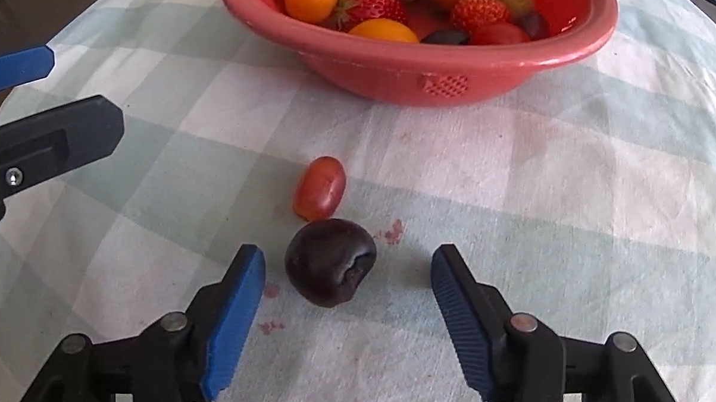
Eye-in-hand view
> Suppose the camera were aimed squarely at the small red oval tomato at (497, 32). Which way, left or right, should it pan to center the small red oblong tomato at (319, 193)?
left
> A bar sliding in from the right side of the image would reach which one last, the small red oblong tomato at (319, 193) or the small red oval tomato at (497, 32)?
the small red oblong tomato
